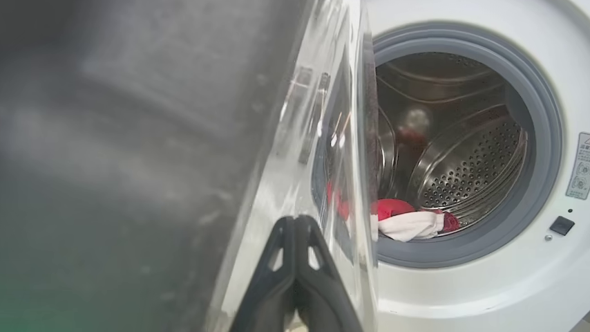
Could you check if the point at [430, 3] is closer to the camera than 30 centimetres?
No
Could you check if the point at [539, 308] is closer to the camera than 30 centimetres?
No
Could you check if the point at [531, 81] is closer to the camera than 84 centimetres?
Yes
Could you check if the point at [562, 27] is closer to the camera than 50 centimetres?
Yes
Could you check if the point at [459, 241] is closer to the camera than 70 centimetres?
Yes
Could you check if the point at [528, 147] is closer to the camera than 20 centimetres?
No
